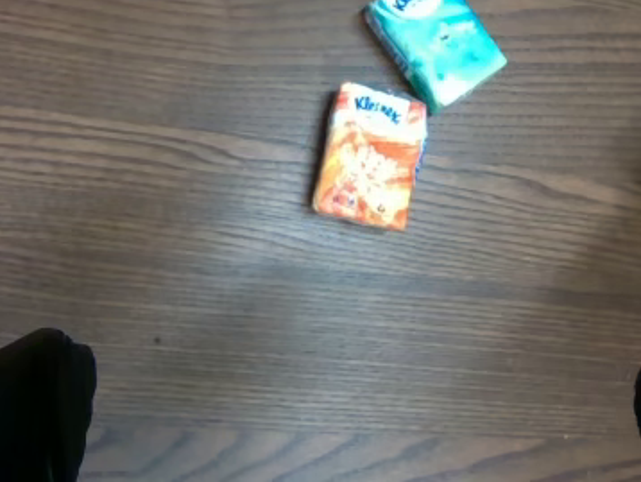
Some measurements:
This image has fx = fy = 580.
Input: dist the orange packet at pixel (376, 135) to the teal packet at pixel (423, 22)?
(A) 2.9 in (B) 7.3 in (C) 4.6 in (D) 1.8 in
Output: (A)
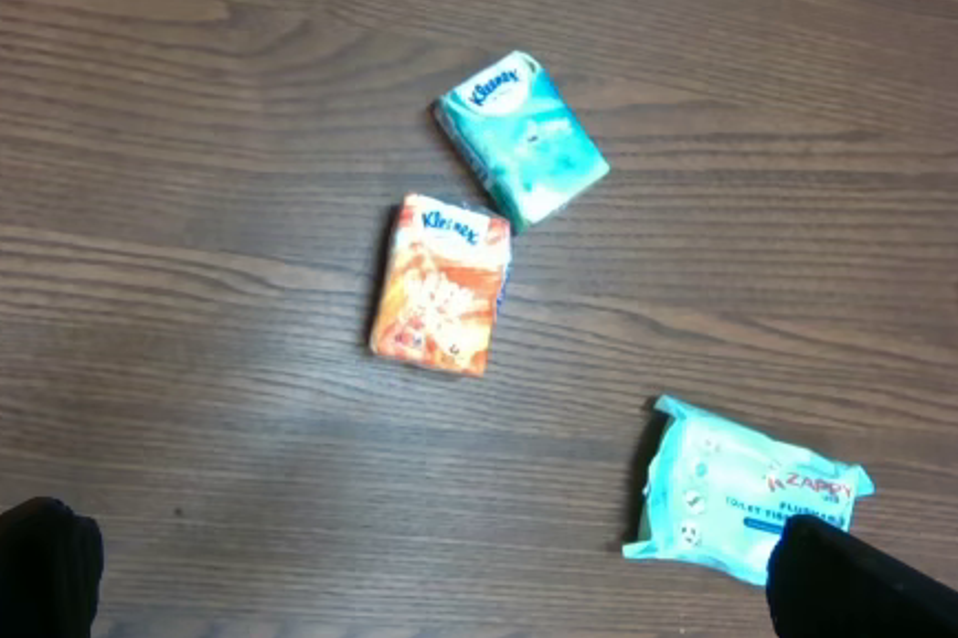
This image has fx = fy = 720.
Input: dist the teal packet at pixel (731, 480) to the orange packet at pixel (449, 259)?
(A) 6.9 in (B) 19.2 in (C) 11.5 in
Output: (A)
